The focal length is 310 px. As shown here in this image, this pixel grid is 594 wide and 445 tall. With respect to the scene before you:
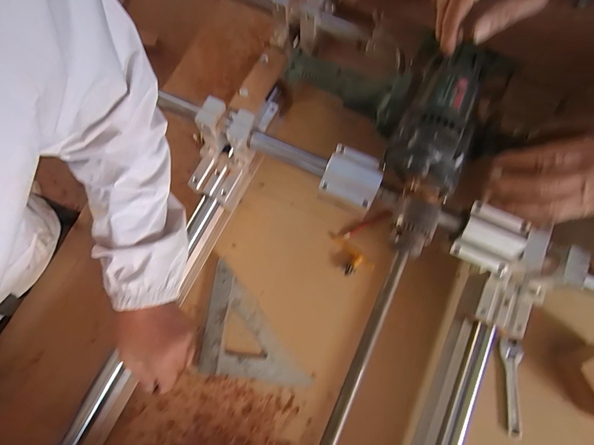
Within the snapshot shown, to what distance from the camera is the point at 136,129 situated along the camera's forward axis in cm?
32.0

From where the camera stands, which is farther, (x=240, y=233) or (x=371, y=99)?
(x=240, y=233)

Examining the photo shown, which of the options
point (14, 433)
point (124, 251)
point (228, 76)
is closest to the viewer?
point (124, 251)

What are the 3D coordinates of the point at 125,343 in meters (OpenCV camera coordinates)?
(-0.210, 0.148, 0.381)

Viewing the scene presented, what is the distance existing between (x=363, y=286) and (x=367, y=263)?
0.04 m

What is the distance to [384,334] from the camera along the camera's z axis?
2.139 feet

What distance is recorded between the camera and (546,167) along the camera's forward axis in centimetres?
33.1

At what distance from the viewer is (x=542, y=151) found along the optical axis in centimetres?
33.3

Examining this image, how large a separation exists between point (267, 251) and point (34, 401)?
16.31 inches

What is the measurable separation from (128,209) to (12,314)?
1.062 ft

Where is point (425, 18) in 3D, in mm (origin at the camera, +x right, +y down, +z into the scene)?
(177, -281, 429)

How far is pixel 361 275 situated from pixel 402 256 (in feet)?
0.60

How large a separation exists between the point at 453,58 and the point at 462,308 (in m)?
0.34

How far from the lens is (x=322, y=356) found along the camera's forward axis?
0.50 meters

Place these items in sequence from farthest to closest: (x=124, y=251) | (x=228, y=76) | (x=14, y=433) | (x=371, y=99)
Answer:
(x=228, y=76)
(x=14, y=433)
(x=371, y=99)
(x=124, y=251)

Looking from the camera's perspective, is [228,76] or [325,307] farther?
[228,76]

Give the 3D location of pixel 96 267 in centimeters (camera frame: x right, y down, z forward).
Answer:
(-35.8, 8.1, 55.5)

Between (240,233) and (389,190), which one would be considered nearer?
(389,190)

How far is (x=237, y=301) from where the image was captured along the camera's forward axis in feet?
1.67

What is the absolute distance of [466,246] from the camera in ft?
1.28

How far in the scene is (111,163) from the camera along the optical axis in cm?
33.4

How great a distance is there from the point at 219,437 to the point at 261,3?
0.67 metres

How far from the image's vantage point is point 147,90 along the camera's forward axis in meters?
0.32
